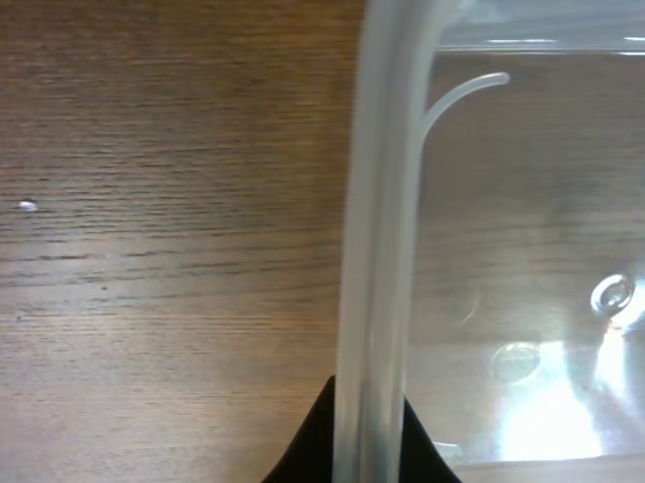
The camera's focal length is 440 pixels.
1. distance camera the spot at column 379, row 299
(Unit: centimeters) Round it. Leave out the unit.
16
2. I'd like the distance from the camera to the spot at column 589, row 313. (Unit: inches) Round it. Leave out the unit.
6
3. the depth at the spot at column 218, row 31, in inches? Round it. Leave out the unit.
5
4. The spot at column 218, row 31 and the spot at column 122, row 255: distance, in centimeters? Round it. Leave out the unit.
9
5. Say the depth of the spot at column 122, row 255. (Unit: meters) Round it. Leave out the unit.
0.17
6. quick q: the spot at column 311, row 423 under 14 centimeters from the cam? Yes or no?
yes
